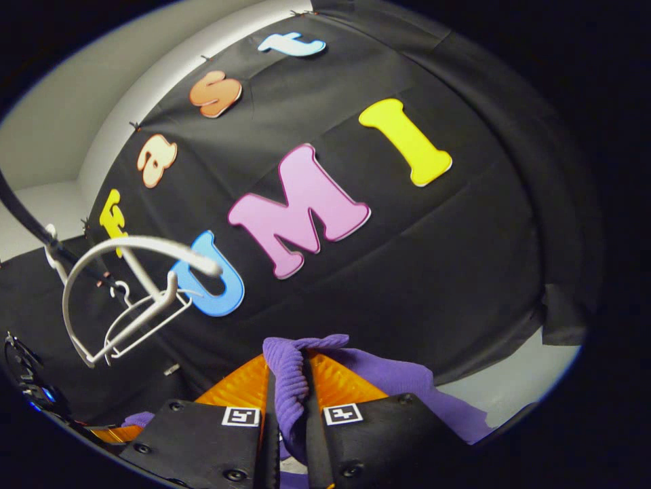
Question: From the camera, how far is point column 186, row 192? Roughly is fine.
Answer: ~59 cm

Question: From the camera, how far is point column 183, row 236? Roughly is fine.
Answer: ~61 cm

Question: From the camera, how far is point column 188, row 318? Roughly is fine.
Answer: ~68 cm

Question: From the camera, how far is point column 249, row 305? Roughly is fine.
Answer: ~63 cm

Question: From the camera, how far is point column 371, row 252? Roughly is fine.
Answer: ~56 cm

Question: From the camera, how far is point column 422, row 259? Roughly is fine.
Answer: ~54 cm

